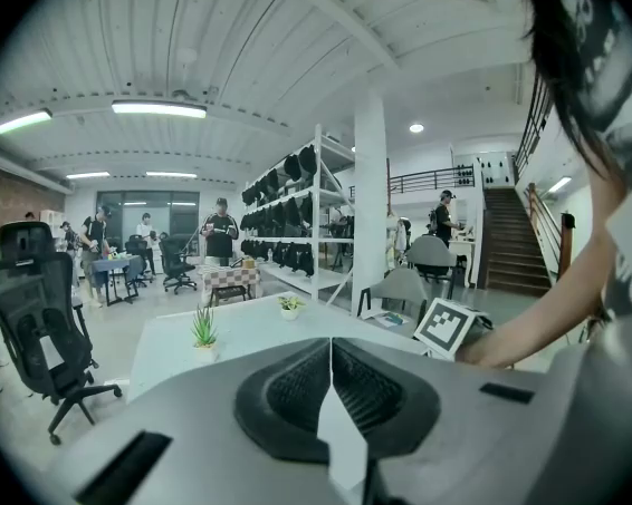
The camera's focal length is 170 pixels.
### Say which is more distant from the camera: the point at (255,249) or the point at (261,181). Use a full sentence.
Between the point at (255,249) and the point at (261,181), the greater distance from the camera belongs to the point at (255,249).

### How far off is the point at (375,202) from the point at (243,292)? Use a full sentence.
Measured point to point, the point at (243,292) and the point at (375,202) are 2.08 m apart.

### Does the point at (297,306) appear closer to the camera than the point at (243,292) in this picture? (yes/no)
yes

### Length of the straight line joining the point at (261,181) and the point at (275,126)? Use a full sentence.
A straight line from the point at (261,181) to the point at (275,126) would be 1.22 m long.

### Check if the point at (275,126) is closer to camera than the point at (375,202). (yes/no)
no

### How far is the point at (286,205) from me, looking through this camera? Use a full sentence.
From where the picture was taken, the point at (286,205) is about 1.53 m away.

